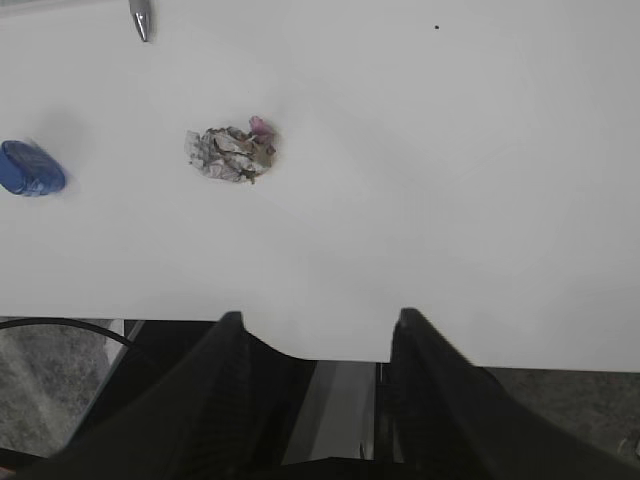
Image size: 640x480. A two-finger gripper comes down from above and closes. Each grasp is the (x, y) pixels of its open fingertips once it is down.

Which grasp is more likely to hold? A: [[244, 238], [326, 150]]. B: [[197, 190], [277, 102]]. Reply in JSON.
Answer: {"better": "B", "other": "misses"}

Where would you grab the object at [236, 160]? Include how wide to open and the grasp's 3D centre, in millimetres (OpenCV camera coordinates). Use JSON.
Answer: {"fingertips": [[186, 159], [285, 139]], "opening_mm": 66, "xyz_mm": [-55, -45, 311]}

